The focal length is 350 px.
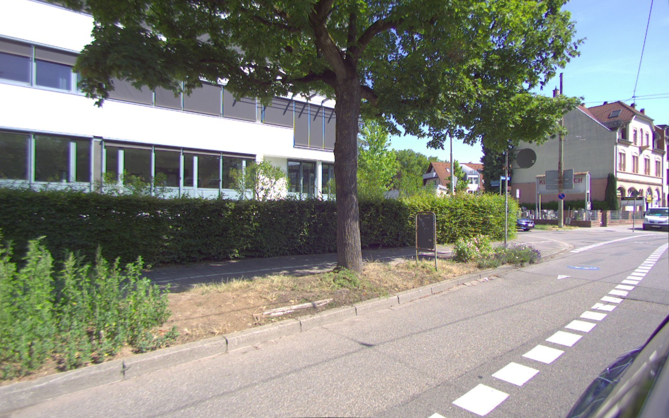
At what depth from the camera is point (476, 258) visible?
8383 millimetres

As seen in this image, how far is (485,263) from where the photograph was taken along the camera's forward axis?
330 inches

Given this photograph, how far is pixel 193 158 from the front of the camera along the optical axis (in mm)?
19191

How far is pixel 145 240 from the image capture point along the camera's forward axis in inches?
302

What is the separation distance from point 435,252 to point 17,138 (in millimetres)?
17698

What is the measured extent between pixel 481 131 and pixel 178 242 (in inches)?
355

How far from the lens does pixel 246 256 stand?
8.95m

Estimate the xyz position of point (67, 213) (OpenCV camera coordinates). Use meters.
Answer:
(-5.22, 0.17, 6.87)

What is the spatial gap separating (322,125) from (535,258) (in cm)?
748

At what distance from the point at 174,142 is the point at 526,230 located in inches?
856

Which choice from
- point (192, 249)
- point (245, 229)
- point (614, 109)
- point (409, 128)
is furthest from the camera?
point (614, 109)

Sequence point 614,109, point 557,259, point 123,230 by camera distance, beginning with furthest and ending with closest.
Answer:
point 614,109 → point 557,259 → point 123,230

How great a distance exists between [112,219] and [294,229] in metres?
4.41

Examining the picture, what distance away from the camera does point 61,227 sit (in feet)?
22.1

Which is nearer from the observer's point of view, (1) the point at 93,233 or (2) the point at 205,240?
(1) the point at 93,233

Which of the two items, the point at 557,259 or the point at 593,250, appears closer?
the point at 557,259

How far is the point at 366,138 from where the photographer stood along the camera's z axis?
26.2 m

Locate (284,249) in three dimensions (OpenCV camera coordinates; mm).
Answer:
(-1277, 1207, 9723)

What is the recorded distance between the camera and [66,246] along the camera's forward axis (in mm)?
6893

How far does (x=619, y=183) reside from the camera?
1519 inches

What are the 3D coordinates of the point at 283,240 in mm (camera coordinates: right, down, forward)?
(-1285, 949, 9535)

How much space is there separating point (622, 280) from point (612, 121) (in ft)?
147

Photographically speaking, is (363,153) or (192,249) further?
(363,153)
